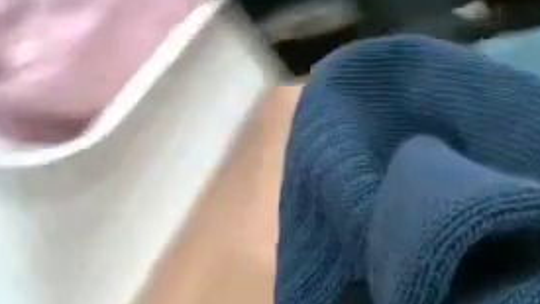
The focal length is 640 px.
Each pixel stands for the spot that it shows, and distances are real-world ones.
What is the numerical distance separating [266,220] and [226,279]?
5.7 cm

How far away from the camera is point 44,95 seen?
367 mm

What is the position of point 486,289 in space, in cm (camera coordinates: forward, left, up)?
(7.6, -2.7, -1.7)

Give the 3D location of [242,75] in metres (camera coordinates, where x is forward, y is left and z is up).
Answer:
(0.378, 0.015, 0.044)

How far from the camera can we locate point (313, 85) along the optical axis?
120 millimetres

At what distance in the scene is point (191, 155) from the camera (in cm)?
33.9

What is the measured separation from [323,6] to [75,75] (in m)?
0.199

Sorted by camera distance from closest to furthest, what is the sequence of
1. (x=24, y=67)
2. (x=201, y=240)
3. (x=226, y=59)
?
(x=226, y=59) → (x=24, y=67) → (x=201, y=240)

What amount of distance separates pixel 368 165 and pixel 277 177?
36.8 centimetres

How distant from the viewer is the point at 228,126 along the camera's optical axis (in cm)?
42.7

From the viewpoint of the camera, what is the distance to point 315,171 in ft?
0.382

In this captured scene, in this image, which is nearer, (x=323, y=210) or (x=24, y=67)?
(x=323, y=210)

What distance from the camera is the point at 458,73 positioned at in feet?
0.355

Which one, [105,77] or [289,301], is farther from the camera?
[105,77]

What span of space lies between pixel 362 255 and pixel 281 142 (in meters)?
0.398

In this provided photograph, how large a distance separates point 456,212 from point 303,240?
0.049 m

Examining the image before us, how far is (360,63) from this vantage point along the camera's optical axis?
4.57 inches

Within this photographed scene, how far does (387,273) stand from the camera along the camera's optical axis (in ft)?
0.279

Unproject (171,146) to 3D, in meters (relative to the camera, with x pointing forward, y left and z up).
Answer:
(0.285, 0.042, 0.002)

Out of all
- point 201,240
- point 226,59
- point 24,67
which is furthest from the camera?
point 201,240

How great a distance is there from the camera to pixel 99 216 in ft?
0.750

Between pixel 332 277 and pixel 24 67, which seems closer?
pixel 332 277
